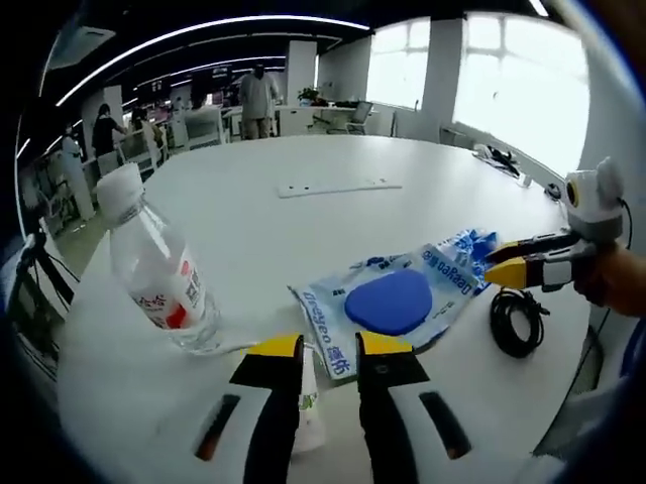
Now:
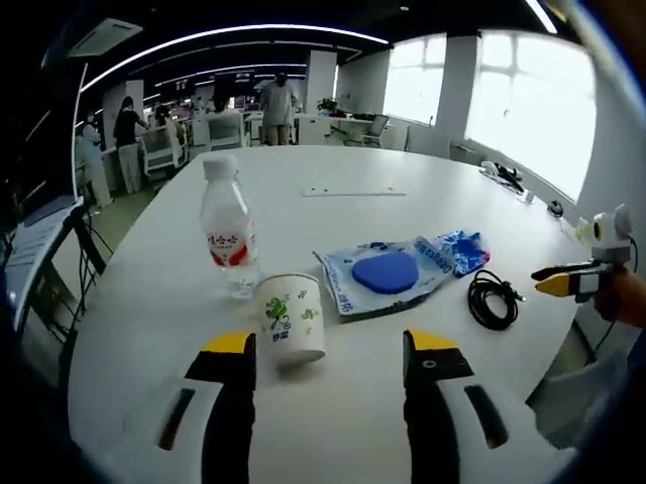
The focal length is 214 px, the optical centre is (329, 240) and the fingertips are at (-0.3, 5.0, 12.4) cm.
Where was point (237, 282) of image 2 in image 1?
[190, 339]
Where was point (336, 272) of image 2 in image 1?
[323, 313]
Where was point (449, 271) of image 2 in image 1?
[469, 291]
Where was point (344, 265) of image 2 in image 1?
[334, 299]
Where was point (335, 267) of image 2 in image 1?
[321, 305]
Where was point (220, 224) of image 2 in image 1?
[142, 279]
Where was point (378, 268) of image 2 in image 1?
[379, 298]
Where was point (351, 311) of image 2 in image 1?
[347, 371]
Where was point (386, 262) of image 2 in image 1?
[389, 287]
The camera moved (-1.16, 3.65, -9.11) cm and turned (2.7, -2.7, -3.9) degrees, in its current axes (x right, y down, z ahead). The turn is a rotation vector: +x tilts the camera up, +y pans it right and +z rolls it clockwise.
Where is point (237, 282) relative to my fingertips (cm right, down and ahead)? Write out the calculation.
Match in image 1: (190, 339)
Lens distortion: too large to triangulate
Estimated depth ≈ 23.3 cm
Right of the camera ≈ -10.9 cm
Down from the camera ≈ 5.0 cm
From the fingertips = (right, down, depth) − fingertips = (-10.9, 5.0, 23.3) − (-0.3, 5.0, 12.4) = (-10.6, 0.0, 10.9) cm
Is that point where the fingertips would close? no
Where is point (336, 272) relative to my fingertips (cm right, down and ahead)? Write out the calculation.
Match in image 1: (323, 313)
Lens distortion: small
Corrected for the turn = (323, 313) rotated by (-2.7, 2.7, 3.9) degrees = (328, 324)
Shift in y = 324 − 272 = 52 px
Pixels from centre = 324 − 240 = 84 px
Depth = (focal length × move down − pixels from centre × move ahead) / shift = (214 × 3.65 − 84 × (-9.11)) / 52 = (781.1 − (-765.24)) / 52 = 1546.34 / 52 = 29.7 cm
Right of the camera ≈ 0.9 cm
Down from the camera ≈ 4.6 cm
From the fingertips = (right, down, depth) − fingertips = (0.9, 4.6, 29.7) − (-0.3, 5.0, 12.4) = (1.2, -0.4, 17.3) cm
Is that point where the fingertips would close? no
